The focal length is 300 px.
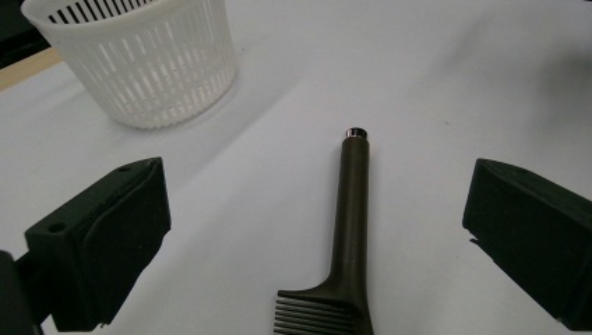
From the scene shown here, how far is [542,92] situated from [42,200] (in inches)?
15.75

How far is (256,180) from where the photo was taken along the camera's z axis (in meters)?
0.21

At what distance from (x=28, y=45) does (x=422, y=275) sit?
6.984ft

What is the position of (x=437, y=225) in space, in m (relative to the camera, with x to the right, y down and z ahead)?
(0.086, 0.035, 0.184)

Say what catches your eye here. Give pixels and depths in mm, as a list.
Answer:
- dark comb (352,231): 167 mm

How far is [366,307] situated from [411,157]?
0.12 metres

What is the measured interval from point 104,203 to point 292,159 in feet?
0.53

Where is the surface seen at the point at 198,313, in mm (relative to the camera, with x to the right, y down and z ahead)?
(-51, 76, 158)

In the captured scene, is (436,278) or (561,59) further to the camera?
(561,59)

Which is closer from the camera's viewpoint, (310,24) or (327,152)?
(327,152)

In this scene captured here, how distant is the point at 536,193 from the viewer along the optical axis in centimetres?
6.9

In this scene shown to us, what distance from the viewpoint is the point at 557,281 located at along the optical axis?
6.3cm

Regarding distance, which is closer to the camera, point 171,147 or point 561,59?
point 171,147

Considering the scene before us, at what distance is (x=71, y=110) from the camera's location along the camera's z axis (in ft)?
0.89

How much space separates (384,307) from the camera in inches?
6.12

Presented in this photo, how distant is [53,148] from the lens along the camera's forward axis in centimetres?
24.1

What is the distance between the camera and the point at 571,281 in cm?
6.0

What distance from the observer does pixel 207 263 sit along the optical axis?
17.5 centimetres
